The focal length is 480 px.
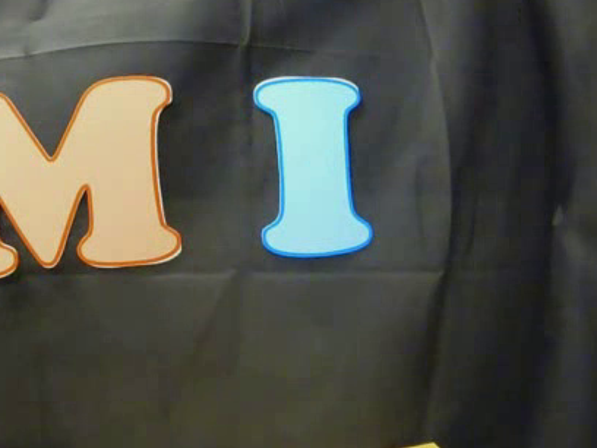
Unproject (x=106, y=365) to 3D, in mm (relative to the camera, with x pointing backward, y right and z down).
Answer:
(-620, -272, 223)

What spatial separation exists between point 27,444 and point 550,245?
3.296 feet

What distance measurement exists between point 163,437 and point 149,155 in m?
0.471

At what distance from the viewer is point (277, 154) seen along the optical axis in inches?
27.45

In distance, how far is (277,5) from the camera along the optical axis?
70.9 cm

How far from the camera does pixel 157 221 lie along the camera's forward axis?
2.136ft

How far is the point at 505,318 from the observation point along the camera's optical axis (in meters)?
0.798

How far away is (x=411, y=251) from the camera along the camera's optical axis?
72.9 cm

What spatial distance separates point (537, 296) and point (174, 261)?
655 millimetres

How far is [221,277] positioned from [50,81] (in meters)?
0.422

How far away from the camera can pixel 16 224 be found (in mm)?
603

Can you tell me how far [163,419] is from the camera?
24.93 inches

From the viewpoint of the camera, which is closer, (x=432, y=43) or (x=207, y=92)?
(x=207, y=92)

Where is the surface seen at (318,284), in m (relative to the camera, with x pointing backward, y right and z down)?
(-0.695, 0.030, 0.097)

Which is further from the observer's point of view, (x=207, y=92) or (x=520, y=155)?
(x=520, y=155)

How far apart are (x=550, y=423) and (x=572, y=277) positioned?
1.079ft

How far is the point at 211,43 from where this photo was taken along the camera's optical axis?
683mm

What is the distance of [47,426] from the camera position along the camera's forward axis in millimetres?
589

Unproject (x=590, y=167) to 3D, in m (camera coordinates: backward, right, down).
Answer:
(-0.789, 0.552, -0.149)

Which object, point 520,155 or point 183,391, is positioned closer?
point 183,391

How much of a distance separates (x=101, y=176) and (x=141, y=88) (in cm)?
15.8
